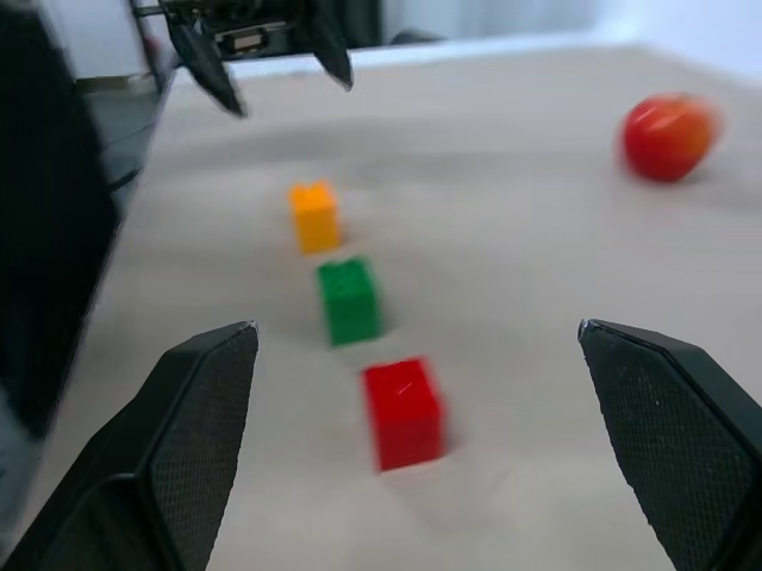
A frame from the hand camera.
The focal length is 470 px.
(1) A rope from the camera is just long enough to reach the red cube at pixel x=406, y=407. Would it reach the orange-yellow cube at pixel x=313, y=202 too?
Solution: No.
(2) If the photo were read like a map with north at the top, which of the red cube at pixel x=406, y=407 or the green cube at pixel x=348, y=290 would be further north?
Solution: The green cube.
(3) Suppose the red cube at pixel x=406, y=407 and the orange-yellow cube at pixel x=313, y=202 traded spots. Would the red cube at pixel x=406, y=407 then be farther from the camera than the orange-yellow cube at pixel x=313, y=202?
Solution: Yes.
(4) With image rows numbered from the top starting at zero, is the row number of the green cube at pixel x=348, y=290 smaller than that of the red cube at pixel x=406, y=407?
Solution: Yes.
